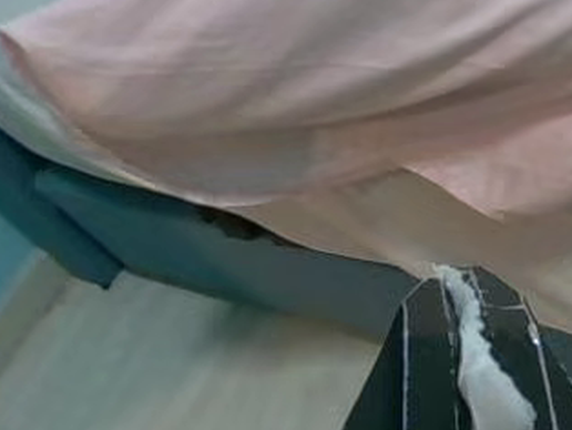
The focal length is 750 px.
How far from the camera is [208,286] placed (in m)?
0.93

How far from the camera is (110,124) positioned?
0.42m

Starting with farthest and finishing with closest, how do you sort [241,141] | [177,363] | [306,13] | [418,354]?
[177,363]
[241,141]
[306,13]
[418,354]

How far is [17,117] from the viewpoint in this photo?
752mm

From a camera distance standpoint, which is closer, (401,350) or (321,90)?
(401,350)

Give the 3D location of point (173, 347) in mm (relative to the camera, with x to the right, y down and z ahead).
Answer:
(-136, 164, 966)

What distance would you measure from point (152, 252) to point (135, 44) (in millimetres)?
545

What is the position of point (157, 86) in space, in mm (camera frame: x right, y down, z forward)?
(-65, -67, 393)

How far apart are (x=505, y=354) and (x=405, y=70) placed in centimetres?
29.4

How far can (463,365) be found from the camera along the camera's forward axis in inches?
3.10

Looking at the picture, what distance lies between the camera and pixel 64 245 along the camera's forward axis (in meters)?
0.99

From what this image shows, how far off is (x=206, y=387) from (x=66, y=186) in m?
0.28

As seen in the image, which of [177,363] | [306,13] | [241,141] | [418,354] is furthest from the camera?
[177,363]

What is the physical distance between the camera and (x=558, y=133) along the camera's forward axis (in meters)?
0.37

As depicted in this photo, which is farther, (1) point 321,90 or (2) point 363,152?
(2) point 363,152

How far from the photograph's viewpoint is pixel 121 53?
0.39m

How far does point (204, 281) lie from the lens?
0.91 m

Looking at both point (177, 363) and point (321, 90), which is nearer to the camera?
point (321, 90)

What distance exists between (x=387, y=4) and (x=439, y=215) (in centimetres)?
16.8

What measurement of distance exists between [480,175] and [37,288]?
81.2 centimetres

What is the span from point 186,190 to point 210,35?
133 mm

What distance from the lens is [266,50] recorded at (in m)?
0.37

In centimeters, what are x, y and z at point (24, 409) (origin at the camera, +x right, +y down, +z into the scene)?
(-32.4, 24.4, 100.9)
